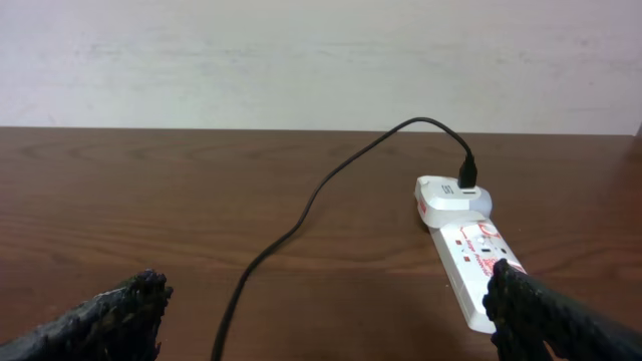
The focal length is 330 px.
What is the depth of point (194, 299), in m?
0.294
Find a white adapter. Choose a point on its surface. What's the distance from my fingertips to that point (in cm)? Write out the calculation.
Where the fingertips would meet: at (317, 298), depth ≈ 9.5 cm
White adapter: at (453, 209), depth ≈ 32.9 cm
Ahead = object depth - fingertip depth = 32.9 - 9.5 = 23.4 cm
Right of the fingertips ≈ 13.8 cm
Down from the fingertips ≈ -0.5 cm
Total distance = √(ahead² + right² + down²) = √(23.4² + 13.8² + (-0.5)²) = 27.2 cm
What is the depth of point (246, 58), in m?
0.564
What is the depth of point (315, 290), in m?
0.300
